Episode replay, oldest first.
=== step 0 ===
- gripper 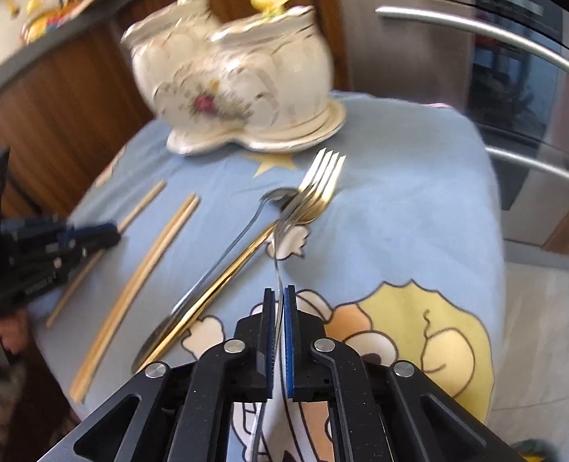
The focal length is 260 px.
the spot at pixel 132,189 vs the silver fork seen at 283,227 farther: The spot at pixel 132,189
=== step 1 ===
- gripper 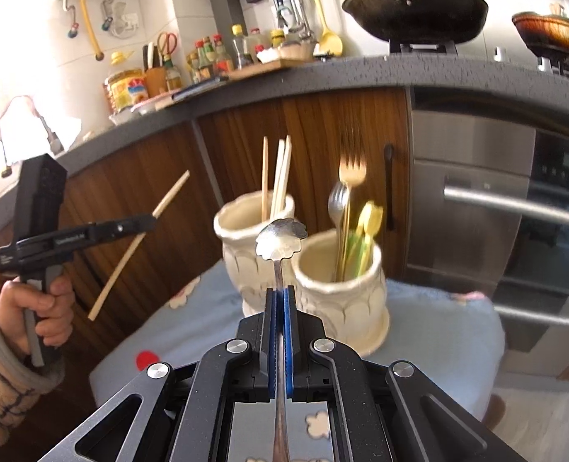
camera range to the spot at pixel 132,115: 55.9 cm
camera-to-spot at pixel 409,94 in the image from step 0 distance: 34.8 cm
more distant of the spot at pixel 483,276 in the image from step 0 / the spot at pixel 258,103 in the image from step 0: The spot at pixel 258,103 in the image from step 0
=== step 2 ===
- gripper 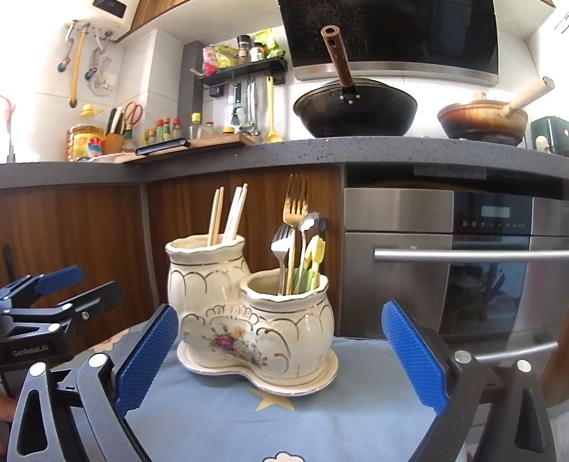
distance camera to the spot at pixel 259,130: 102.7 cm
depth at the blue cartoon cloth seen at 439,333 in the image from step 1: 23.8 cm
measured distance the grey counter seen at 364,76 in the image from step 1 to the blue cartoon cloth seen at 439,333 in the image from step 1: 33.9 cm
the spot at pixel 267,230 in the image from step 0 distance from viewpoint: 17.0 cm
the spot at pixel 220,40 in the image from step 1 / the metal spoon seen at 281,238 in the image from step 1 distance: 93.7 cm
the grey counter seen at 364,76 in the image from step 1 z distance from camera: 29.0 cm
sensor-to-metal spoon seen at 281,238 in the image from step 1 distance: 13.1 cm
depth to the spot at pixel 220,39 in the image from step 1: 71.3 cm
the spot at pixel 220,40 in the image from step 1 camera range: 71.6 cm
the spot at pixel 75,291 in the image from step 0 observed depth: 17.3 cm
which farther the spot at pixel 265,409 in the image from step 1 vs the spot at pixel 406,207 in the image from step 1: The spot at pixel 406,207 in the image from step 1
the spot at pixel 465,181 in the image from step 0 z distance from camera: 15.7 cm
